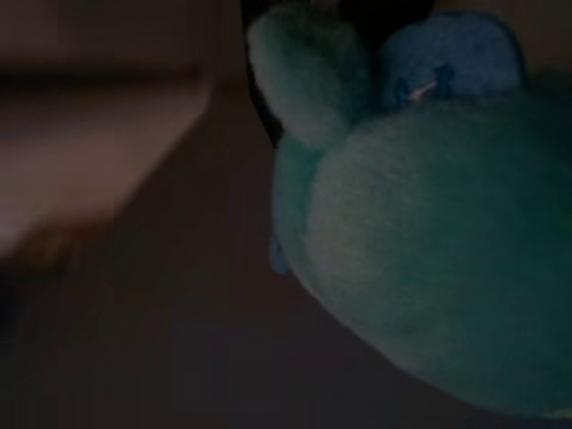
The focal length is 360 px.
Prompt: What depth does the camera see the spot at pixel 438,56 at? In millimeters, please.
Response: 64 mm

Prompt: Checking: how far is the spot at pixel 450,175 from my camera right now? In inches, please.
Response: 2.4 in

